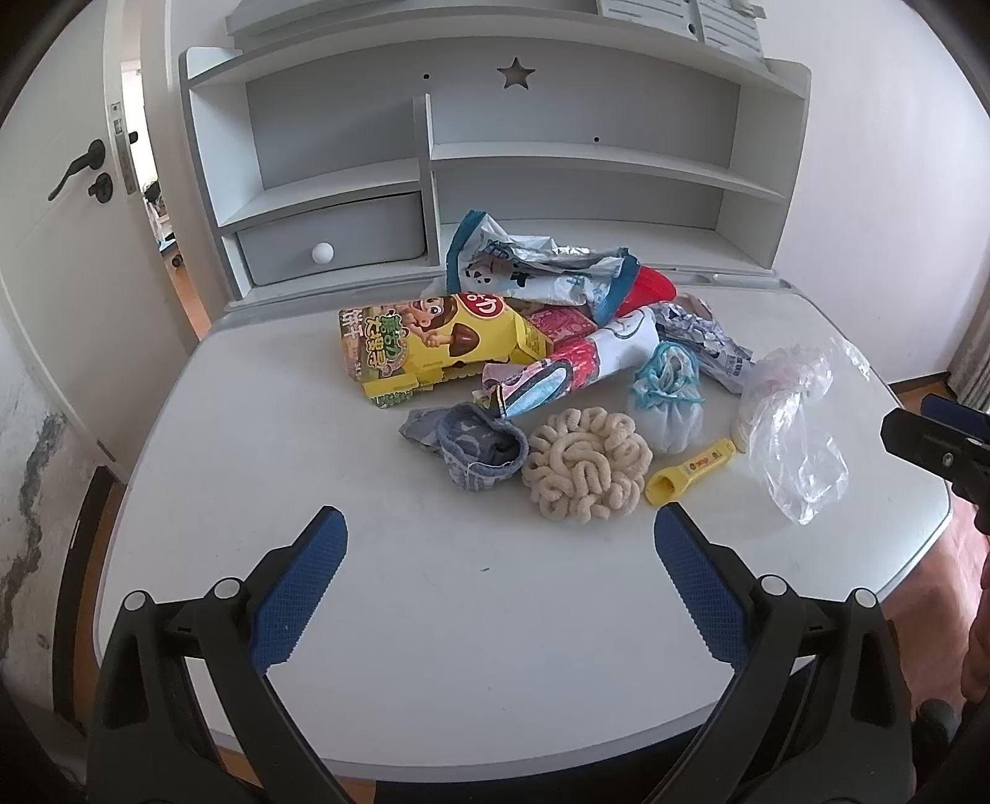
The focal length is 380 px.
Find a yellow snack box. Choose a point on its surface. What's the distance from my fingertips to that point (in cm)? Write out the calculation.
Where the fingertips would meet: at (496, 501), depth ≈ 13.1 cm
Yellow snack box: at (403, 347), depth ≈ 26.1 cm
Ahead = object depth − fingertip depth = 26.1 − 13.1 = 13.0 cm
Right of the fingertips ≈ -6.6 cm
Down from the fingertips ≈ -7.4 cm
Straight-line distance = √(ahead² + right² + down²) = √(13.0² + (-6.6)² + (-7.4)²) = 16.3 cm
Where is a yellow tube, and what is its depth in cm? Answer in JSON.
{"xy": [672, 481], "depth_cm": 20.8}
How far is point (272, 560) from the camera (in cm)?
7.3
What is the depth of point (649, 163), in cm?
35.4
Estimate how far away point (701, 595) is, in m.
0.072
